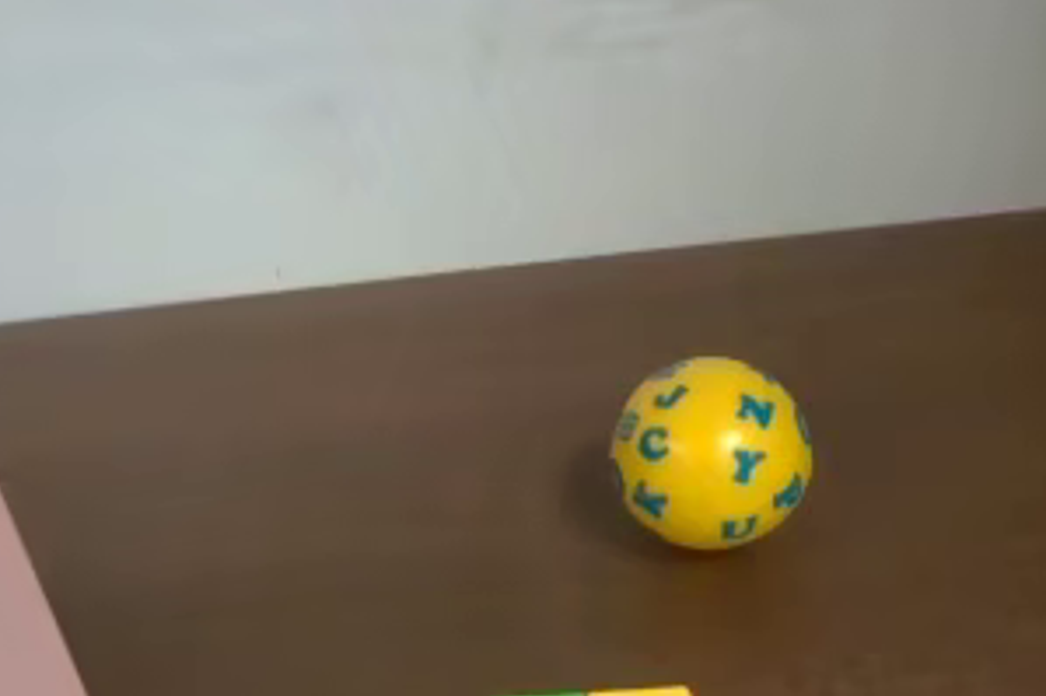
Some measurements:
How wide should I open the fingers to get around the ball?
63 mm.

What's the range from the camera to the ball?
356 mm.

